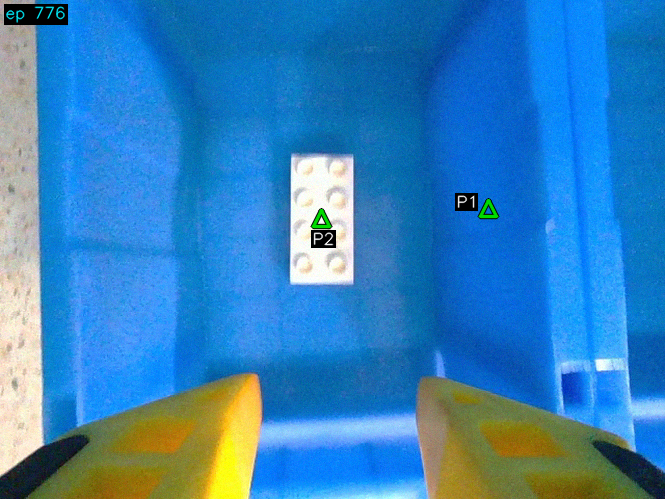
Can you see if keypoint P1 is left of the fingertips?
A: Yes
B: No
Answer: B
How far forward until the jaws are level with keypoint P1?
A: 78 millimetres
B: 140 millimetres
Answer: A
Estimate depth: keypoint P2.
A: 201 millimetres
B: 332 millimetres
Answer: A
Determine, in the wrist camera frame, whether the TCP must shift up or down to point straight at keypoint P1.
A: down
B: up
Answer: B
